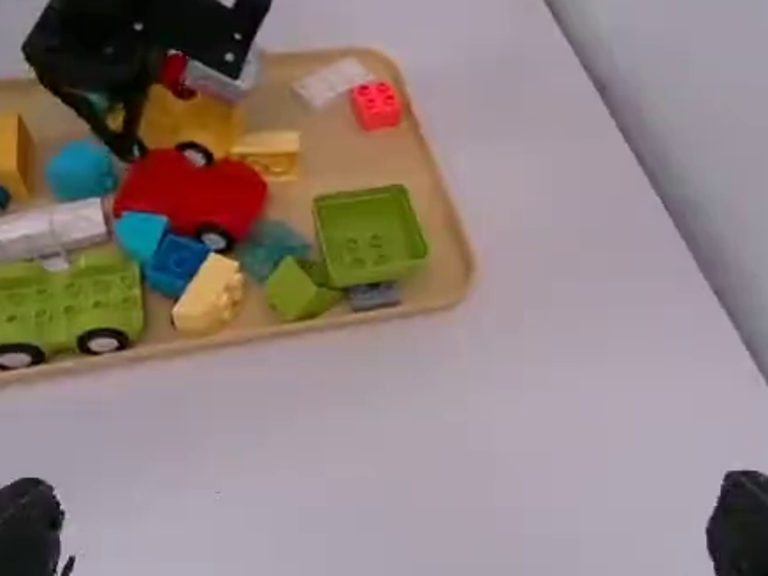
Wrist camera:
(1) Would the hand remain short of the yellow block at x=210, y=304 following a 180 millimeters forward move along its axis? Write 1 for yes and 0 for no.
Solution: 1
(2) Left or right of the claw is the tray at x=345, y=157?
Solution: left
(3) Sideways move to line up with the green block at x=296, y=295, please. I need it in millimetres. Number only. Count right as positive.
Solution: -57
(4) which way to nudge the arm for the yellow block at x=210, y=304, left or right
Solution: left
